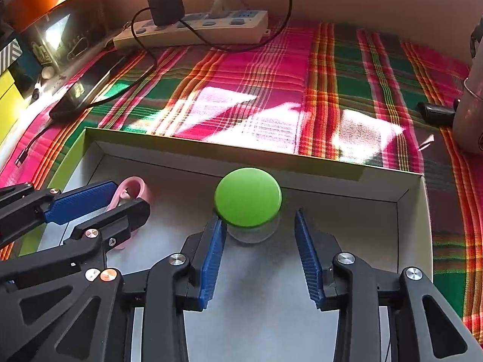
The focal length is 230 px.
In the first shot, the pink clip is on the left.
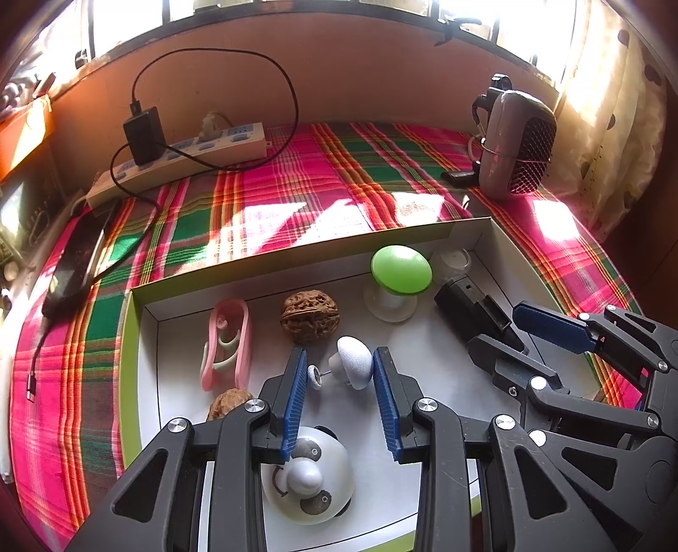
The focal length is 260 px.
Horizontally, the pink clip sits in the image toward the left.
